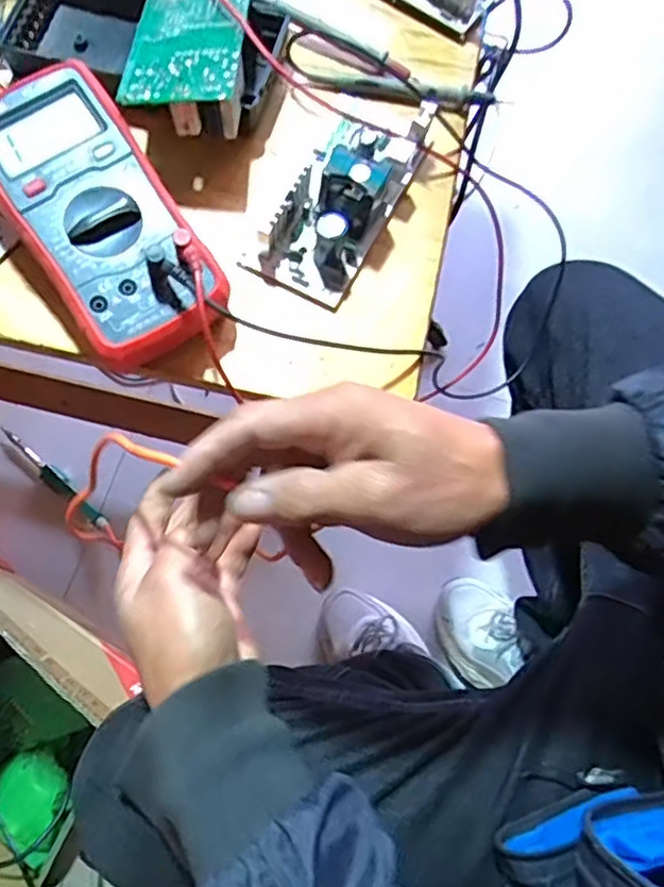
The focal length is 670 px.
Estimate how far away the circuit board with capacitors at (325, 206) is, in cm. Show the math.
Edge pixels: (430, 102), (314, 303)
Physical size ≈ 14.3 cm
Size in the image = √((430 - 314)² + (303 - 102)²) = 232 px
Distance from the camera = focal length × physical size / size in the image = 670 × 14.3 / 232 = 41.3 cm
